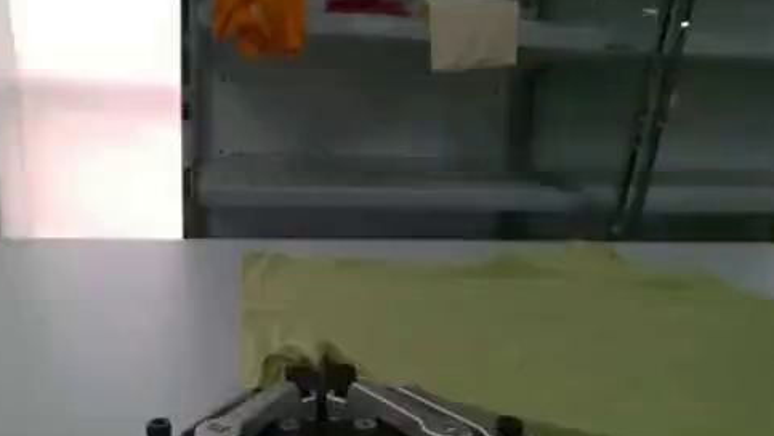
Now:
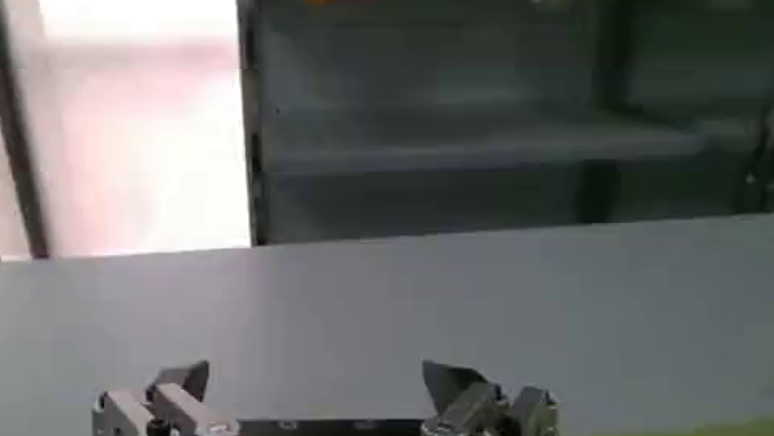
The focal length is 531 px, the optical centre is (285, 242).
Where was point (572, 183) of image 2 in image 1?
[486, 235]
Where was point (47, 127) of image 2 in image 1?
[9, 152]
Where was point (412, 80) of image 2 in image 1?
[344, 133]
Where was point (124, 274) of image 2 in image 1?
[36, 250]
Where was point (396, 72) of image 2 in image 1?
[330, 125]
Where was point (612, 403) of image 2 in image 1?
[364, 337]
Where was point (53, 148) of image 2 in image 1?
[13, 172]
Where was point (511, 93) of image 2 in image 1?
[432, 151]
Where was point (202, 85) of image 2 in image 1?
[158, 125]
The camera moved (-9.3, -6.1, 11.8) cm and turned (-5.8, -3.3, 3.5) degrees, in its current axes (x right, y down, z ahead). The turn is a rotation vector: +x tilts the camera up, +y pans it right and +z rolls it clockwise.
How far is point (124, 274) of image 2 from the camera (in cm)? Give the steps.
Same point in image 1: (36, 250)
Lens distortion: small
Corrected for the turn = (36, 250) rotated by (5.8, 3.3, -3.5) degrees = (71, 211)
Shift in y = 211 - 274 = -63 px
Pixels from centre = 211 - 242 = -31 px
Depth = (focal length · move down - pixels from centre · move ahead) / shift = (531 · (-6.1) - (-31) · 11.8) / (-63) = (-3239.1 - (-365.8)) / (-63) = -2873.3 / (-63) = 45.6 cm
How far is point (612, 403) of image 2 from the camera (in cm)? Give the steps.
Same point in image 1: (364, 337)
Lens distortion: small
Corrected for the turn = (364, 337) rotated by (5.8, 3.3, -3.5) degrees = (398, 277)
Shift in x = 398 - 612 = -214 px
Pixels from centre = 398 - 285 = 113 px
Depth = (focal length · move right - pixels from centre · move ahead) / shift = (531 · (-9.3) - 113 · 11.8) / (-214) = (-4938.3 - 1333.4) / (-214) = -6271.7 / (-214) = 29.3 cm
